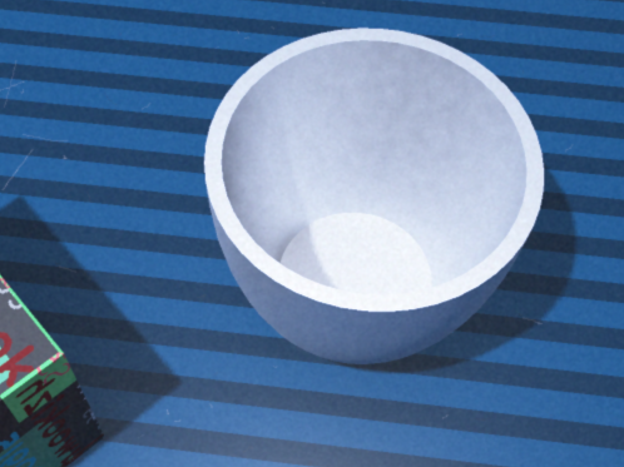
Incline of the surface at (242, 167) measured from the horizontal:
82°
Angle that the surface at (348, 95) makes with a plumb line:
7°
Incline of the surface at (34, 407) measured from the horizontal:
90°
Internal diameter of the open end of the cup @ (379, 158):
3 inches
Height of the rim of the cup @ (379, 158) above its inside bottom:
3 inches
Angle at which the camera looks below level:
61°
